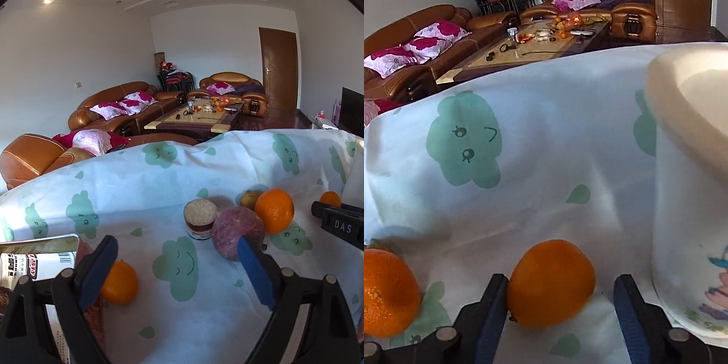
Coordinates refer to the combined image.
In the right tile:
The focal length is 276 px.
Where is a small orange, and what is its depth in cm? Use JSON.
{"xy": [550, 289], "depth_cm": 10.3}
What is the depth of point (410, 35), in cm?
203.4
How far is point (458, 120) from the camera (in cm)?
14.8
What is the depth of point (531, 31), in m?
1.652
